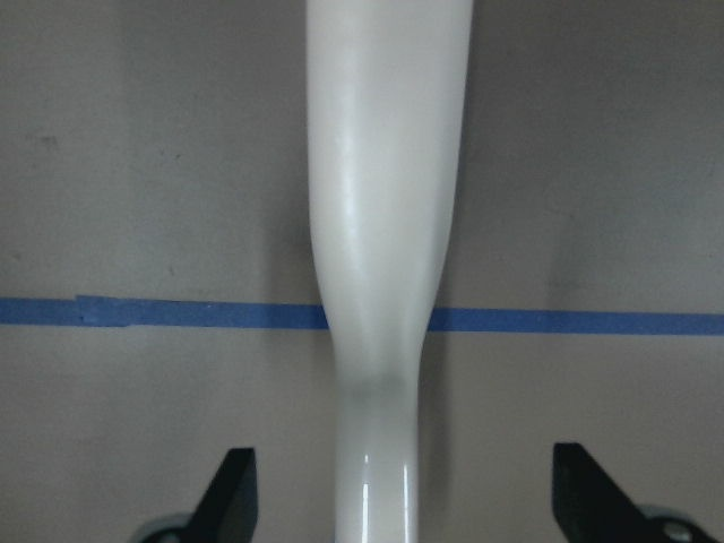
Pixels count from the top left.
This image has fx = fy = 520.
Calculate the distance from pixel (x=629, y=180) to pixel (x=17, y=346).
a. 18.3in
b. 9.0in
b.
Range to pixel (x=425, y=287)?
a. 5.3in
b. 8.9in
a.
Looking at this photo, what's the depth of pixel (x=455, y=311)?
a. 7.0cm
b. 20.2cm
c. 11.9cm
b.
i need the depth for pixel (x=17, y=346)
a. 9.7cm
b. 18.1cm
b.
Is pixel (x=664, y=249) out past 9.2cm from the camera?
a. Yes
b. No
a.
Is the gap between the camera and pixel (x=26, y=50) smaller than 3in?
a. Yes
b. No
b.
